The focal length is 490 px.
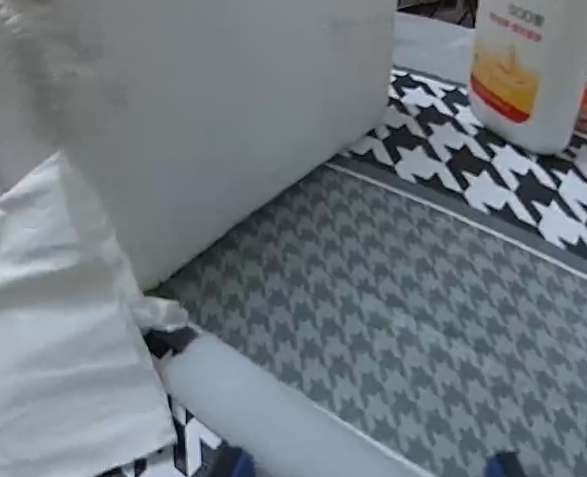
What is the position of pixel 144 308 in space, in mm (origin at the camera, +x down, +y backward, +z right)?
(19, -141, -45)

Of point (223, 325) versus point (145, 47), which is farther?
point (223, 325)

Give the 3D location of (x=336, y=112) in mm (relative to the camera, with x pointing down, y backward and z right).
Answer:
(-57, -211, 18)

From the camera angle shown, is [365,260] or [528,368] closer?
[528,368]

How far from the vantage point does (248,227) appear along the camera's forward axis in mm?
193

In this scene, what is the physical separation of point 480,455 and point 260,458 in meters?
0.06

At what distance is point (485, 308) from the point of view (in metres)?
0.15

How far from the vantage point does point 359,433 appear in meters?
0.12

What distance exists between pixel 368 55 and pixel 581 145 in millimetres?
127

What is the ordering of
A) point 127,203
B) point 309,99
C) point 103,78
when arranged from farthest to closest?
point 309,99, point 127,203, point 103,78

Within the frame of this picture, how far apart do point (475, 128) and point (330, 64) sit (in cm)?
9.8

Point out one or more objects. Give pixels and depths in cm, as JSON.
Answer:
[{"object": "foam block", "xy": [178, 35], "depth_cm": 13.2}, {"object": "pale foam tube", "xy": [329, 454], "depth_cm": 11.6}, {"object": "tissue", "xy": [30, 334], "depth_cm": 12.3}]

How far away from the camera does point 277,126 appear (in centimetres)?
18.5

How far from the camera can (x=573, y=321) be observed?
0.14 metres

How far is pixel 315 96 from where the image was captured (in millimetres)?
196

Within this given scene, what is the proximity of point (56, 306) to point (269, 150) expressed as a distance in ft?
0.33

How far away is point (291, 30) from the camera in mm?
167

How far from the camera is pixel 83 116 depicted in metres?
0.12
